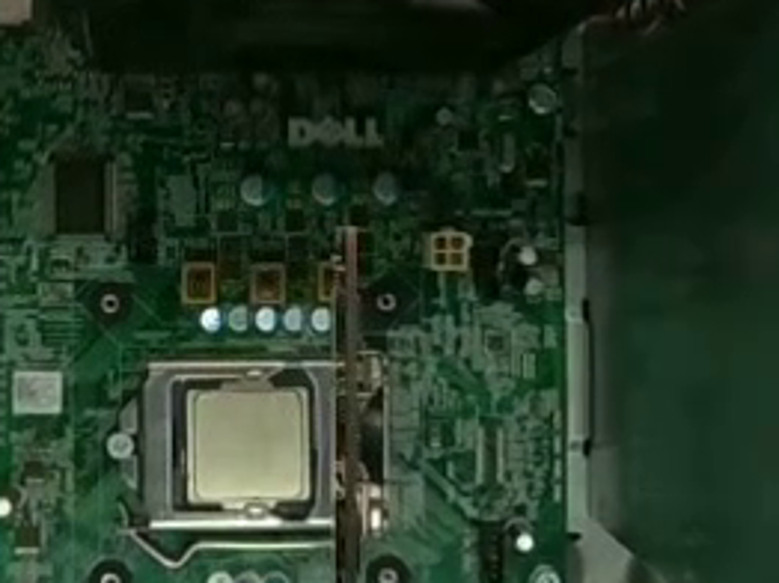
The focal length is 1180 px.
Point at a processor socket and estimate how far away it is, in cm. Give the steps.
Pixel: (233, 432)
Endpoints: (236, 364), (236, 530)
Span in pixels = 530 - 364 = 166 px
Actual span ≈ 4.5 cm
Depth = focal length × actual span / span in pixels = 1180 × 4.5 / 166 = 32.0 cm
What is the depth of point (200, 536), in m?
0.32
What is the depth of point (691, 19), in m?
0.26
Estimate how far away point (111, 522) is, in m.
0.32
